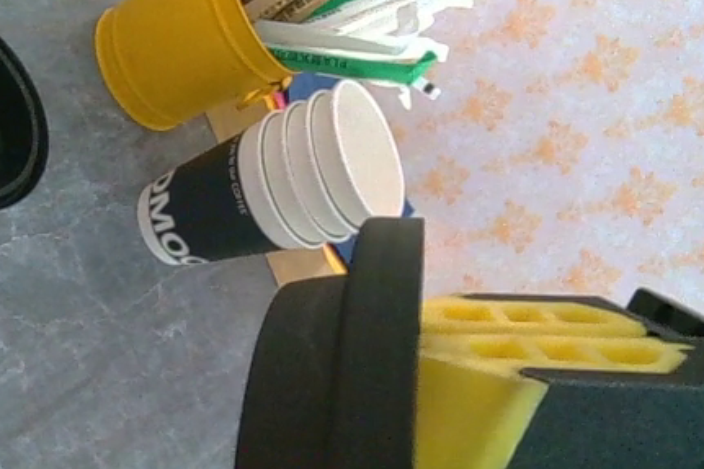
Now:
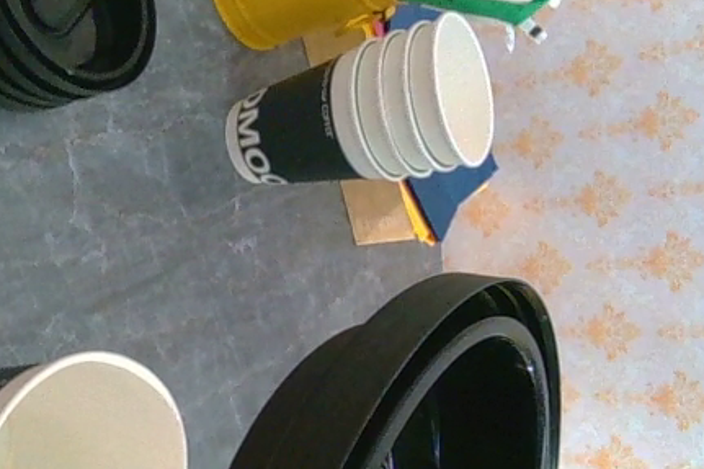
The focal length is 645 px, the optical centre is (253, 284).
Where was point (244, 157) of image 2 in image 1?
[160, 242]
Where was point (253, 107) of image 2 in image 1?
[164, 190]
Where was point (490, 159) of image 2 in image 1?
[406, 207]
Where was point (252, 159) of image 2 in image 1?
[169, 243]
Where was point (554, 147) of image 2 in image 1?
[463, 183]
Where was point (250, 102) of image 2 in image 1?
[160, 185]
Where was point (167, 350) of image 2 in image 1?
[105, 458]
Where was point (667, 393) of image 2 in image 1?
hidden
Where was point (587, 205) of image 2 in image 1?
[502, 234]
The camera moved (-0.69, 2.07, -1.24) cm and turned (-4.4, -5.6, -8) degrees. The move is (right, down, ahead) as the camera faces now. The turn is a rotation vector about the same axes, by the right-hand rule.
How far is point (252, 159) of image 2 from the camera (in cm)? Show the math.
Same point in image 1: (169, 243)
Lens distortion: small
Corrected for the turn = (169, 243) rotated by (4.4, 5.6, 8) degrees = (242, 187)
Disparity in y = 187 - 159 = 28 px
Pixels from centre = 187 - 284 = -97 px
Depth = (focal length * move down - pixels from centre * move ahead) / disparity = (645 * 2.07 - (-97) * (-1.24)) / 28 = (1335.15 - 120.28) / 28 = 1214.87 / 28 = 43.4 cm
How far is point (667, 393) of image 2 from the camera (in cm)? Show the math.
Same point in image 1: hidden, so can't triangulate
Estimated depth: about 64.8 cm
